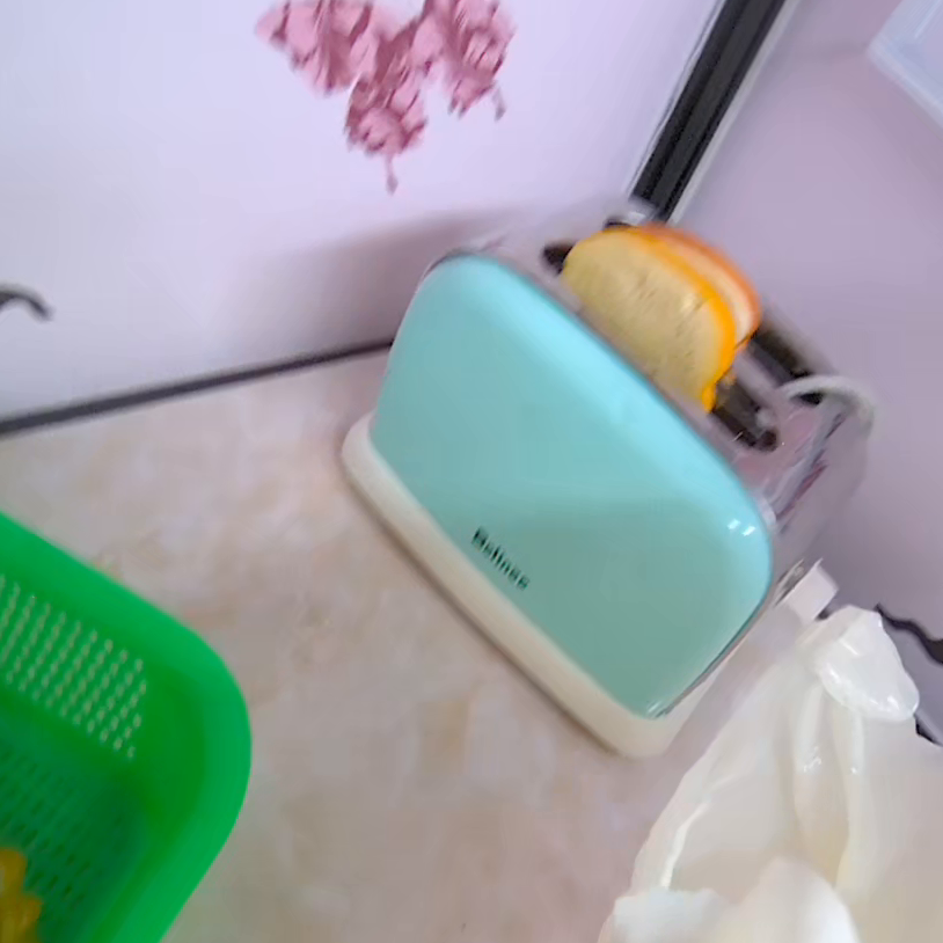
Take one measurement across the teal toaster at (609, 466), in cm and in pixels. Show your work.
True size ≈ 24.1 cm
Edge pixels: (409, 306), (776, 599)
Size in the image = √((776 - 409)² + (599 - 306)²) = 470 px
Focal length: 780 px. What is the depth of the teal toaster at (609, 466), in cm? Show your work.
Depth = focal length × true size / size in the image = 780 × 24.1 / 470 = 40.0 cm
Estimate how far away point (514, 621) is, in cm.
47.4
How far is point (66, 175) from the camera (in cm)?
40.4
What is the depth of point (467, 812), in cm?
43.4
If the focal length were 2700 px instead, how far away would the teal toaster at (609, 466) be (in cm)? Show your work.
Depth = focal length × true size / size in the image = 2700 × 24.1 / 470 = 138.4 cm
